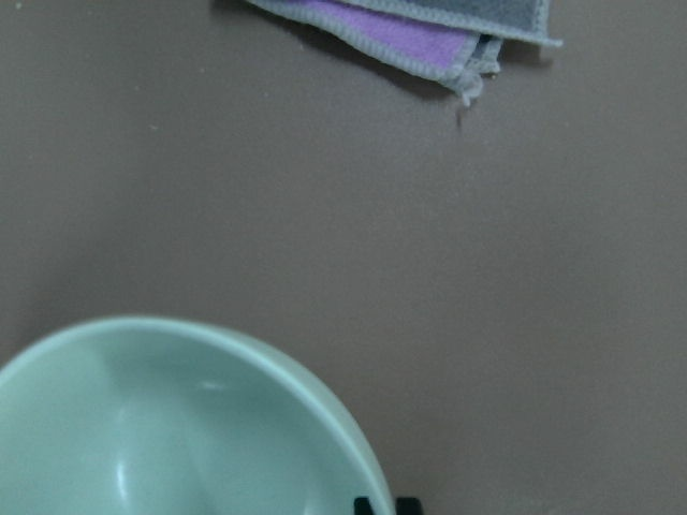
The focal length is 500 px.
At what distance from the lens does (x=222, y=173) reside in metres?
0.194

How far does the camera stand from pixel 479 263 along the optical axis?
0.609 ft

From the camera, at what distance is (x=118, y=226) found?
195 millimetres

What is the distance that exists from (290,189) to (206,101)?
49mm

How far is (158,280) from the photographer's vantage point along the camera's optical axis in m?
0.193

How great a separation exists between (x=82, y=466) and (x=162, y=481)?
2.9 cm

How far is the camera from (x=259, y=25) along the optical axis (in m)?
0.196

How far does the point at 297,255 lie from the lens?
0.623 ft

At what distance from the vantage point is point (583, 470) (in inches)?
7.05

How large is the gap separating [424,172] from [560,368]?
0.289ft

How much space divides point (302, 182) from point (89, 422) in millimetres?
118

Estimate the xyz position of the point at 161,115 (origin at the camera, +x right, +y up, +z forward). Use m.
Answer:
(-0.073, 0.056, 0.196)

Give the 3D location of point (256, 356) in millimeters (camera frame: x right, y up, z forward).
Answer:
(-32, -37, 181)

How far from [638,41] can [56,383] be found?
0.248 m

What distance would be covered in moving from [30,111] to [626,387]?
253mm

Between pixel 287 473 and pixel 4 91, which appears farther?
pixel 4 91

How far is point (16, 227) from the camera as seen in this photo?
197 millimetres

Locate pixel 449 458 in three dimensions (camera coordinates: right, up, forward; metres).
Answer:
(0.038, -0.074, 0.182)

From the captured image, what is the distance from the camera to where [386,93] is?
19.1 cm
